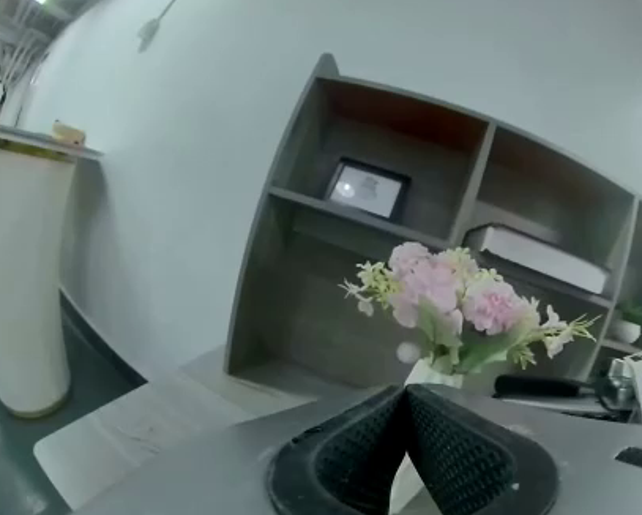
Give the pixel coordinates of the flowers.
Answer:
[456, 299]

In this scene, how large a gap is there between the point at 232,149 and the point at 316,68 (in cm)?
30.7

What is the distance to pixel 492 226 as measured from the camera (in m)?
0.26

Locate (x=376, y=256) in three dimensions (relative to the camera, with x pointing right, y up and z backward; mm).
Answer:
(106, 2, -457)

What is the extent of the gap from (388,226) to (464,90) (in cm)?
39.3

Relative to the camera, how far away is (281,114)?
1.792ft

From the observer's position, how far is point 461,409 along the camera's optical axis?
68 mm

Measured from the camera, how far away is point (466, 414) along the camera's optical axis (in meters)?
0.06

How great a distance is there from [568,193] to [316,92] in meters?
0.53

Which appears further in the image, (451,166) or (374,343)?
(374,343)

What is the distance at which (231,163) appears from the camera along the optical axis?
594mm

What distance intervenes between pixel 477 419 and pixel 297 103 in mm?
458

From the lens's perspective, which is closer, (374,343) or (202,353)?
(374,343)

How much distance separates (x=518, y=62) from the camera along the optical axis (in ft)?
1.16

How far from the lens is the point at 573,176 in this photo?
253 millimetres

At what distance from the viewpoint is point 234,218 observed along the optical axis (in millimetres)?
588

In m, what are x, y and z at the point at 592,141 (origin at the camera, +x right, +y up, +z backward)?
(0.604, 0.299, -0.293)
